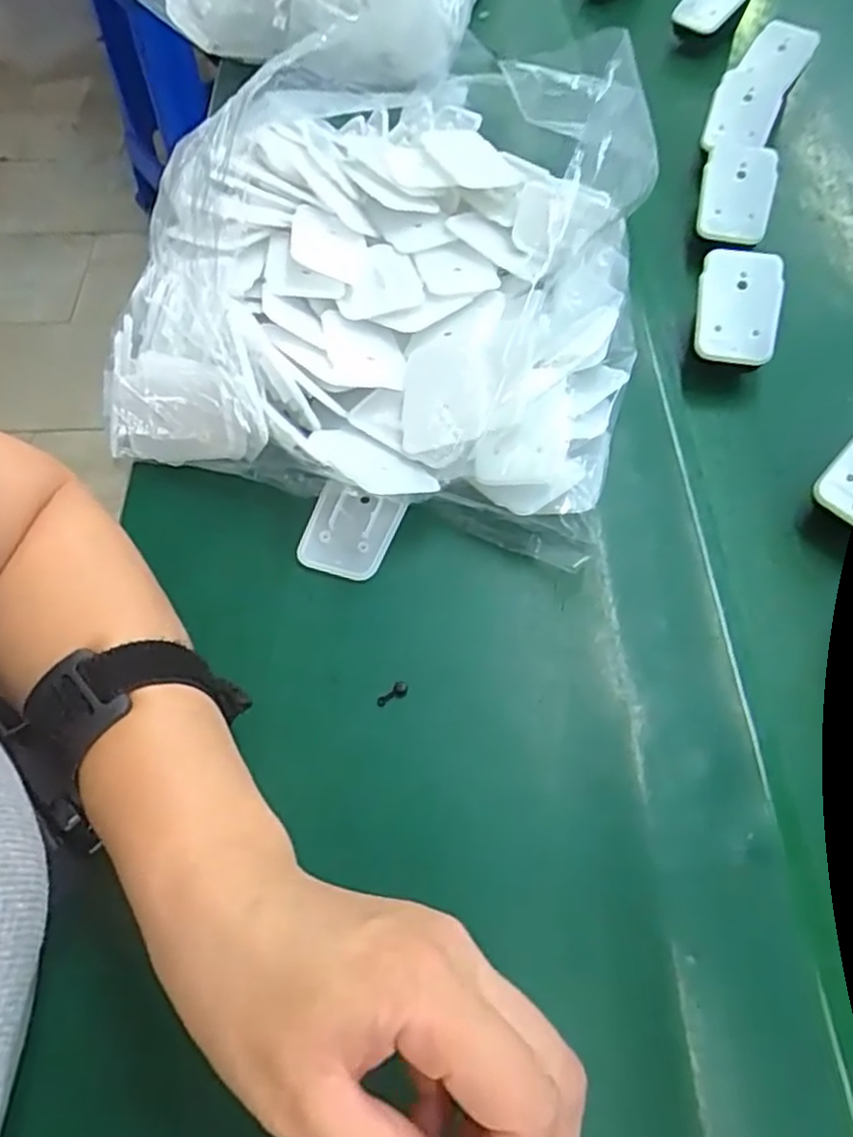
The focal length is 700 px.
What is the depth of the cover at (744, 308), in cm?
38.6
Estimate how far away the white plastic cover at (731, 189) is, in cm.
43.2
